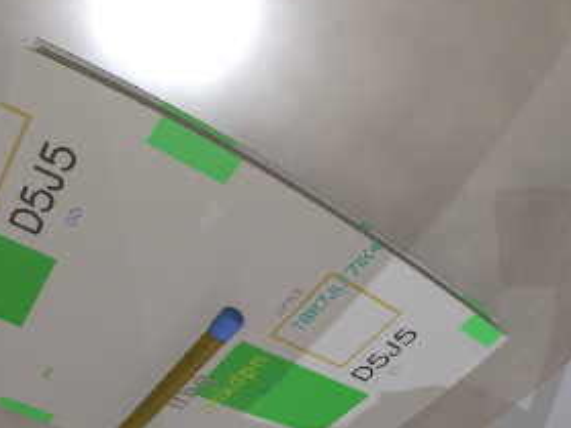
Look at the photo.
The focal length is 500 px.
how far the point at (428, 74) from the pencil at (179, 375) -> 131 mm
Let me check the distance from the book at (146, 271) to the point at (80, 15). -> 79 mm
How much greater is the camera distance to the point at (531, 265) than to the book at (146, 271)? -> 51 mm
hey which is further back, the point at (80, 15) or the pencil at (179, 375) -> the pencil at (179, 375)
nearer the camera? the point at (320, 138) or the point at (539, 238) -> the point at (320, 138)
